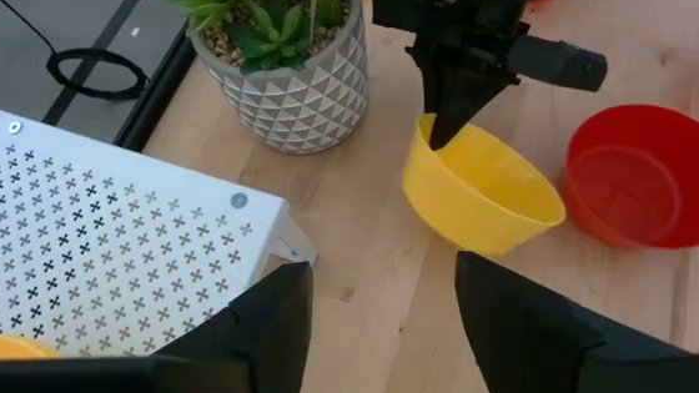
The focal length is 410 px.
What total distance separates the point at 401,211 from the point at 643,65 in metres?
0.273

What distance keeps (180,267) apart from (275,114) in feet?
0.478

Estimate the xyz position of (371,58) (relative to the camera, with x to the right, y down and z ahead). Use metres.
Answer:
(0.022, -0.144, 0.421)

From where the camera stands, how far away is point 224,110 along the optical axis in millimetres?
415

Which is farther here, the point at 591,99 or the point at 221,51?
the point at 591,99

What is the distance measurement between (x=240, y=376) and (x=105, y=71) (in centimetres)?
180.6

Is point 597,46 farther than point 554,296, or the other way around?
point 597,46

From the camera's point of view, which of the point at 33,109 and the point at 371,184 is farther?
the point at 33,109

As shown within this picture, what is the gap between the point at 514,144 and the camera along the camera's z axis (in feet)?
1.213

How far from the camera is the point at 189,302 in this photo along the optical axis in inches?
8.15

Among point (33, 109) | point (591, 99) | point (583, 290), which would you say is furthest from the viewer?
point (33, 109)

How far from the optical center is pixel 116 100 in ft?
4.893

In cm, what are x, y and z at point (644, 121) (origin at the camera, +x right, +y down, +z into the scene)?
(24.1, -6.1, 33.1)

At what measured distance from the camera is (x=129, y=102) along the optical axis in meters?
1.481

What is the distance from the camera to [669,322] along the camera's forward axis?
0.304 m

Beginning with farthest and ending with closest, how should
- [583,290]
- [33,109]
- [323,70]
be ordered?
[33,109], [583,290], [323,70]

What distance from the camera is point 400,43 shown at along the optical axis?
42.2 centimetres

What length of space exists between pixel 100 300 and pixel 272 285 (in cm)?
17.7

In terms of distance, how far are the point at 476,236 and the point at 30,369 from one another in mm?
267

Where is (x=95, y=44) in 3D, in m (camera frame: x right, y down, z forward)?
(-1.031, -0.618, 1.604)

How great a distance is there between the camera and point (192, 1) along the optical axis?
273mm

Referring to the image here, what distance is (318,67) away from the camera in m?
0.278

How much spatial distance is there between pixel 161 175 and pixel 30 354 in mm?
110
